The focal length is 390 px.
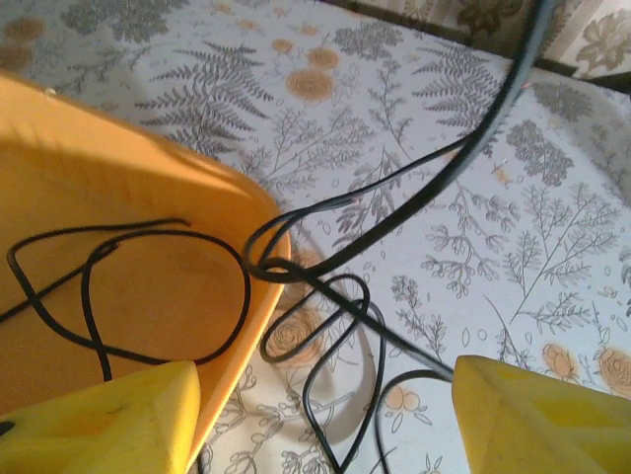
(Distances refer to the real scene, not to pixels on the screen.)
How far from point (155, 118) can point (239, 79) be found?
7.8 centimetres

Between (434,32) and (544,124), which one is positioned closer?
(544,124)

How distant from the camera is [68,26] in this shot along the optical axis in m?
0.323

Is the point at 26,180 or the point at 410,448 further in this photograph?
the point at 26,180

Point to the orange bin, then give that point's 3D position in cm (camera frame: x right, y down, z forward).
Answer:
(69,158), at (-15.1, -4.8, 23.0)

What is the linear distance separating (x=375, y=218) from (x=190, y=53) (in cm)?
21.6

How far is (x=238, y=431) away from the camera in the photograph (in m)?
0.186

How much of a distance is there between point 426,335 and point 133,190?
7.61 inches

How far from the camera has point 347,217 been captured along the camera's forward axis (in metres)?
0.261

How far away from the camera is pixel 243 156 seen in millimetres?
276

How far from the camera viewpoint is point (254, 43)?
34.7 centimetres

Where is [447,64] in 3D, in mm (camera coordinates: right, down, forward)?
(125, -169, 373)

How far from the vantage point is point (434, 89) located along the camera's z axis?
34.9cm

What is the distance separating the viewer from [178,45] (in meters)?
0.330

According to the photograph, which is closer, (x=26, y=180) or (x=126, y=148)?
(x=126, y=148)

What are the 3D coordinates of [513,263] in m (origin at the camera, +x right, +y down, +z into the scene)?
(0.133, 0.017, 0.261)

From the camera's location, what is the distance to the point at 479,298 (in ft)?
0.796

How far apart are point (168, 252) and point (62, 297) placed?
58 millimetres
